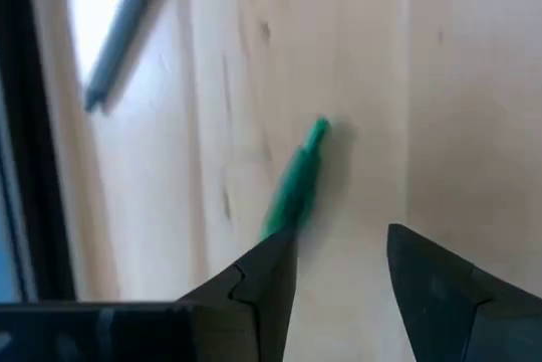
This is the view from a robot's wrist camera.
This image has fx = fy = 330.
The axial distance from the jaws to the green pen located at (292, 200) is 0.021 metres.
Horizontally, the green pen located at (292, 200) is offset from the gripper to the left.
The gap between the jaw tips and the grey pen located at (96, 86) is about 0.142 metres.
